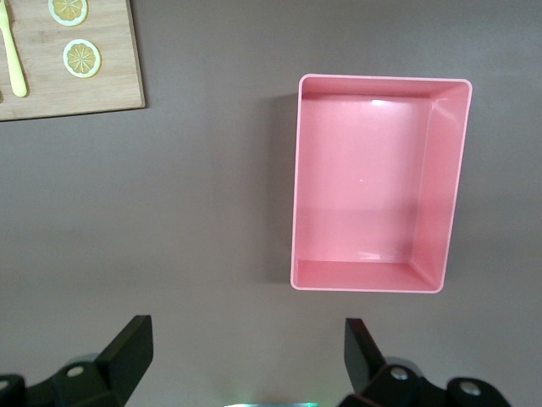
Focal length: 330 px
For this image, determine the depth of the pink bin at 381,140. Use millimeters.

Estimated at 565 mm.

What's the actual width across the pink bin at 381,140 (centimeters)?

That'd be about 25.2 cm.

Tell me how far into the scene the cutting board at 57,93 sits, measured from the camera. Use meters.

Maybe 0.539 m.

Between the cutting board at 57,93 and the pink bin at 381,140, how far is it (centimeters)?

Just about 55.1 cm.

